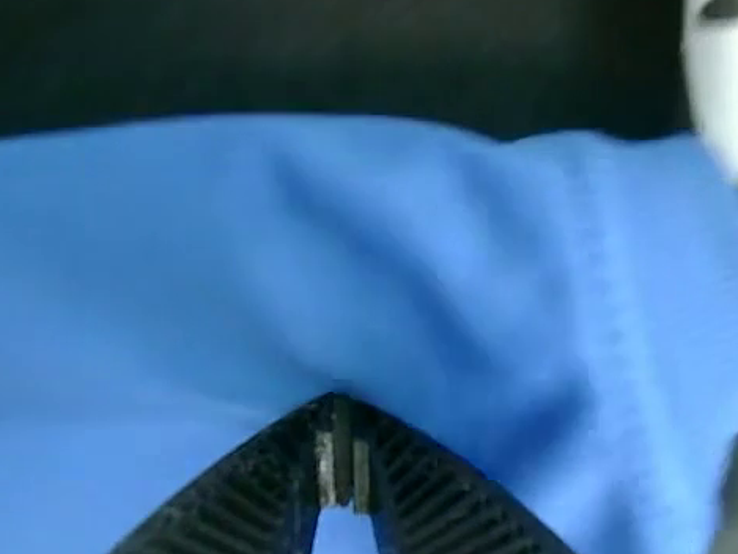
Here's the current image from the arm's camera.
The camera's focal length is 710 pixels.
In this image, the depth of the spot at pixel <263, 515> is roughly 3.9in.
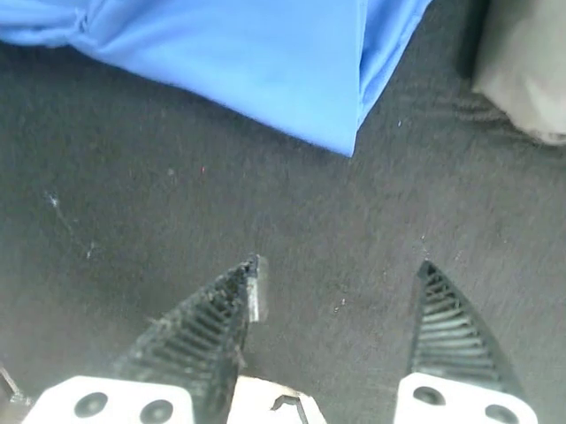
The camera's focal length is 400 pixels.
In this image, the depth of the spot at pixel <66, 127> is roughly 8.5in.
